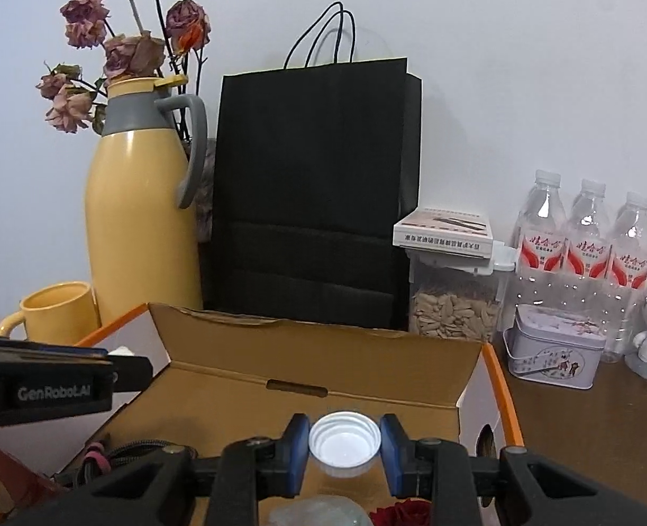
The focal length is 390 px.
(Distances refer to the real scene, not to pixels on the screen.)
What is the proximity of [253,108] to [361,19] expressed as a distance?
0.204m

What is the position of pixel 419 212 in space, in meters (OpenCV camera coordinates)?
(0.111, -0.061, 0.453)

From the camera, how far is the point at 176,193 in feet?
1.321

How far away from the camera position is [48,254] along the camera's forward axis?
2.918ft

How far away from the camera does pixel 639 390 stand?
33.3 cm

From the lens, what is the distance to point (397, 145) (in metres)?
0.389

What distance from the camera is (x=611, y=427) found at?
276 mm

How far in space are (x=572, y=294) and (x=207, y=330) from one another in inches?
16.29

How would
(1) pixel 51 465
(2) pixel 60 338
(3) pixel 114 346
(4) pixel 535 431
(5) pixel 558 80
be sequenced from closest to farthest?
(1) pixel 51 465, (4) pixel 535 431, (3) pixel 114 346, (2) pixel 60 338, (5) pixel 558 80

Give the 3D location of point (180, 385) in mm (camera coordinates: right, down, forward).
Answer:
(-138, 112, 343)

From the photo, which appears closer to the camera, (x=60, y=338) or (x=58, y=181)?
(x=60, y=338)

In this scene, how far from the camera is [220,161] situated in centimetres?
49.2

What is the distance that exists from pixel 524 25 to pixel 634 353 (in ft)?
1.505

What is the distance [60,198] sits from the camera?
0.818 metres

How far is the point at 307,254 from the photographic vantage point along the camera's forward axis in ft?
1.525

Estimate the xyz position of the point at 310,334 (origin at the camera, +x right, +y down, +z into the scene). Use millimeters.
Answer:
(-11, 60, 330)

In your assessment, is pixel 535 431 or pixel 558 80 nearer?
pixel 535 431

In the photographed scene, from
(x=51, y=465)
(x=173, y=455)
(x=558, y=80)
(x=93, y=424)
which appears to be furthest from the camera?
(x=558, y=80)

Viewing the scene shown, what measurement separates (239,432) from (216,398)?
0.053 m

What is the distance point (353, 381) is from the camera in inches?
13.06

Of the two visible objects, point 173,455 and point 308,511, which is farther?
point 308,511

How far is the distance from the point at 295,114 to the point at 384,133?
113 mm

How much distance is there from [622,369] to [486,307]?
0.751ft
